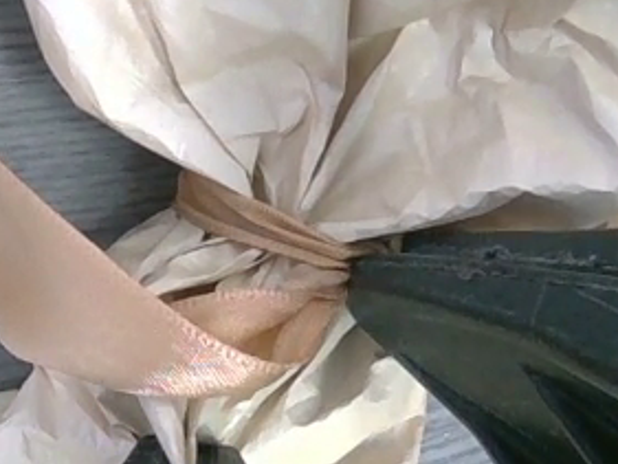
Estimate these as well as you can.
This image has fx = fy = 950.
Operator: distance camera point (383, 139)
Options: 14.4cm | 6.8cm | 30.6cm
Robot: 14.4cm
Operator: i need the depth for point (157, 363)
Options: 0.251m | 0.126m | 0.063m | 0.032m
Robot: 0.126m
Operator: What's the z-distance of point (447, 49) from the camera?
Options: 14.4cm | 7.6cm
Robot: 14.4cm
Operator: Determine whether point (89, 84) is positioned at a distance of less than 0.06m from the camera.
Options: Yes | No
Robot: No
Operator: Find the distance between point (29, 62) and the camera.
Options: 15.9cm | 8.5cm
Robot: 15.9cm
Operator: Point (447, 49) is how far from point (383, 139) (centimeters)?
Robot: 1.5cm
